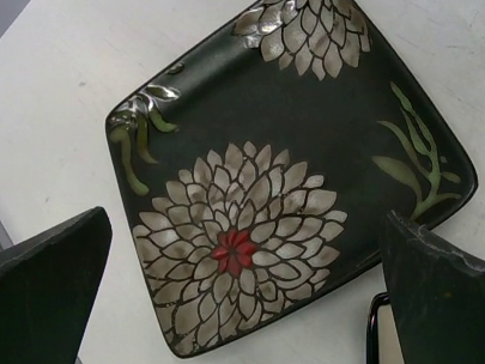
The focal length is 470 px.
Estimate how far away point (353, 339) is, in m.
0.25
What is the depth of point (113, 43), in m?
0.41
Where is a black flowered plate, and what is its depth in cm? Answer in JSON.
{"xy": [264, 155], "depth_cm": 30.0}
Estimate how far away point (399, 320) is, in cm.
13.2
